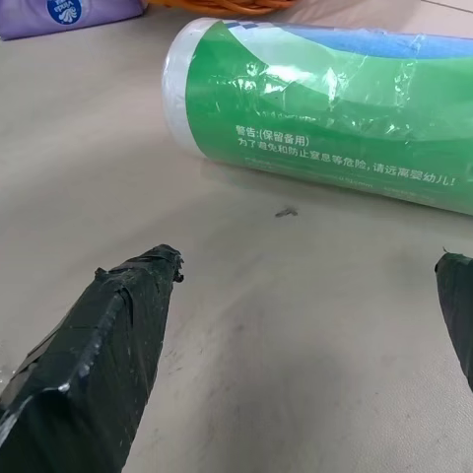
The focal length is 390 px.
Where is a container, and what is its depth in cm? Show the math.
Location: (374, 112)
Opposite edges: (370, 192), (383, 32)
Apparent size = √((383 - 370)² + (192 - 32)²) = 161 px
True size ≈ 5.5 cm
Depth = focal length × true size / apparent size = 390 × 5.5 / 161 = 13.3 cm
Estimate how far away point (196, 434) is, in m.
0.110
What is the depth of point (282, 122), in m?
0.138
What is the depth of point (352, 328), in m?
0.126
